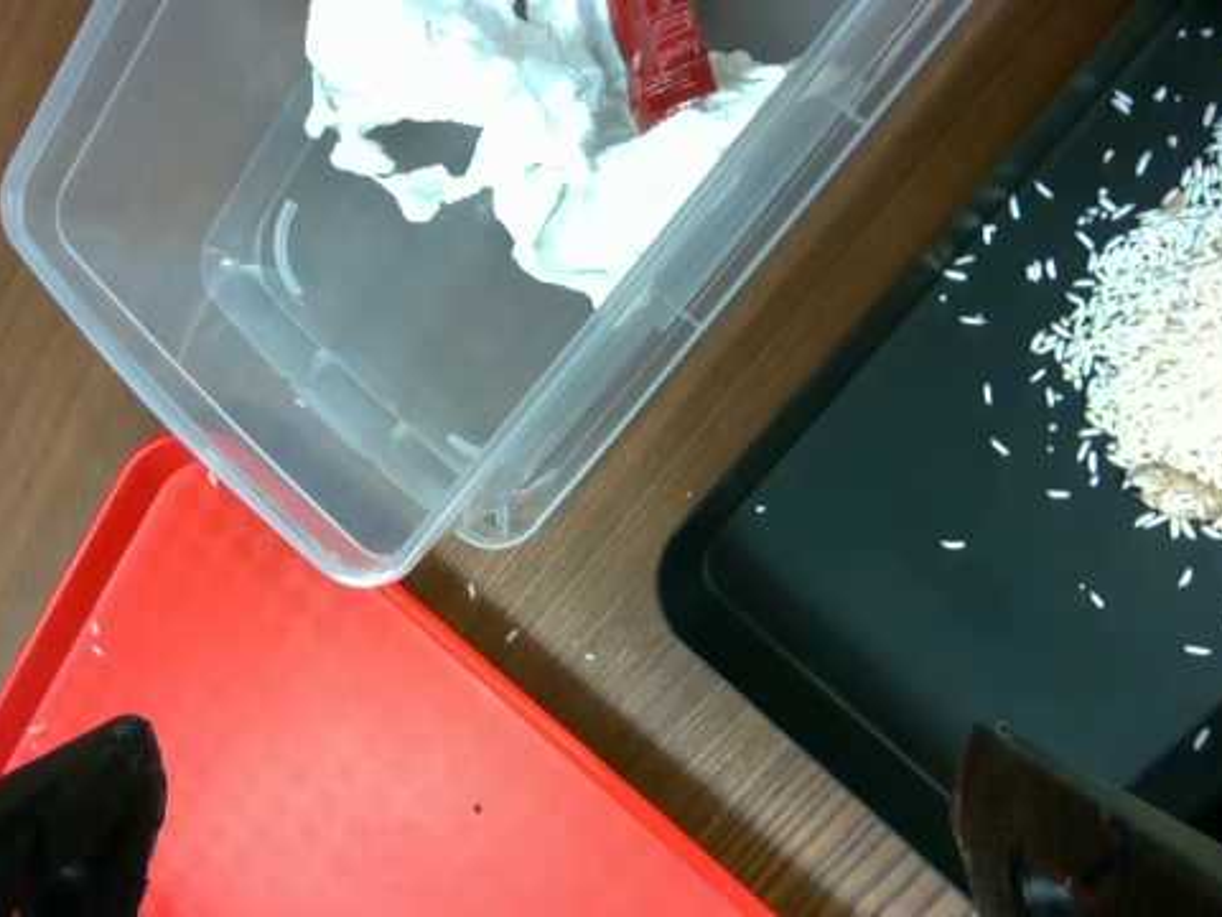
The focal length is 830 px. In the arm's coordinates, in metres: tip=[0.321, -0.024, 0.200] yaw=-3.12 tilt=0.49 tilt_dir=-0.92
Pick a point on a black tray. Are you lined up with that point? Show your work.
Black tray: at (889, 638)
Going straight down, the gripper lands at: (736, 535)
Offset right in the image ≈ 0.051 m
Offset up in the image ≈ -0.033 m
Image right, in the arm's axes = (cos(yaw), sin(yaw)) = (cos(-3.12), sin(-3.12)) = (-1.000, -0.022)
Image up, in the arm's axes = (-sin(yaw), cos(yaw)) = (0.022, -1.000)
Move = offset right · image right + offset up · image up = 0.051 · (-1.000, -0.022) + (-0.033) · (0.022, -1.000) = (-0.052, 0.032) m
Target = tip + move = (0.321, -0.024) + (-0.052, 0.032) = (0.269, 0.008) m
Distance to move = √((-0.052)² + 0.032²) = 0.061 m
Lined up (within 0.02 m)? 0.061 ≥ 0.02, so no
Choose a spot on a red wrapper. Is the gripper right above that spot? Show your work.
Red wrapper: at (681, 67)
Going straight down, the gripper lands at: (736, 535)
Offset right in the image ≈ -0.016 m
Offset up in the image ≈ 0.148 m
Image right, in the arm's axes = (cos(yaw), sin(yaw)) = (cos(-3.12), sin(-3.12)) = (-1.000, -0.022)
Image up, in the arm's axes = (-sin(yaw), cos(yaw)) = (0.022, -1.000)
Move = offset right · image right + offset up · image up = -0.016 · (-1.000, -0.022) + 0.148 · (0.022, -1.000) = (0.019, -0.148) m
Target = tip + move = (0.321, -0.024) + (0.019, -0.148) = (0.340, -0.172) m
Distance to move = √(0.019² + (-0.148)²) = 0.149 m
Lined up (within 0.02 m)? 0.149 ≥ 0.02, so no
